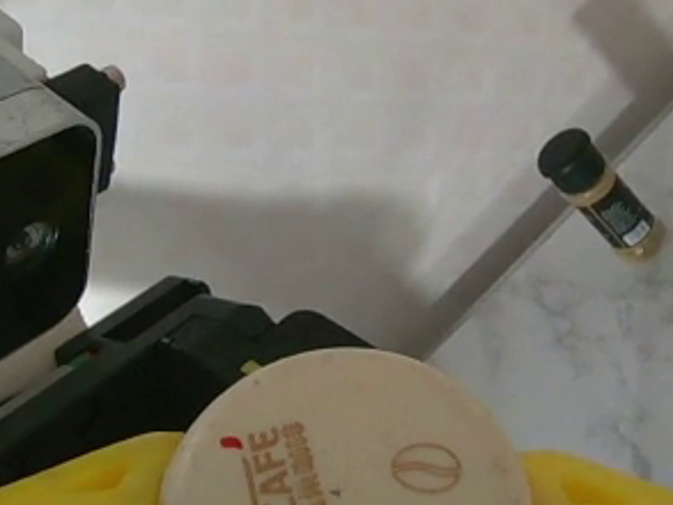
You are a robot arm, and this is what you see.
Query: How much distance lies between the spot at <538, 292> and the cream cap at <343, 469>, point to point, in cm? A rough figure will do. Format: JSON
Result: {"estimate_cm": 64}
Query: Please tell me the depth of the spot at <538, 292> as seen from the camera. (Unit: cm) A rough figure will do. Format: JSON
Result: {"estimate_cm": 70}
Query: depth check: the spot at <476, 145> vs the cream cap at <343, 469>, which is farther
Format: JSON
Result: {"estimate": "spot at <476, 145>"}
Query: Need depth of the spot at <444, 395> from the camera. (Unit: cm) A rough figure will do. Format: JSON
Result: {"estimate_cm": 9}
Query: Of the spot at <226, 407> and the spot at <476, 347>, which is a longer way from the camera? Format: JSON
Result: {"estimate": "spot at <476, 347>"}
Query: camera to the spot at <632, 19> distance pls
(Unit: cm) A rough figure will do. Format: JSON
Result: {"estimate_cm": 77}
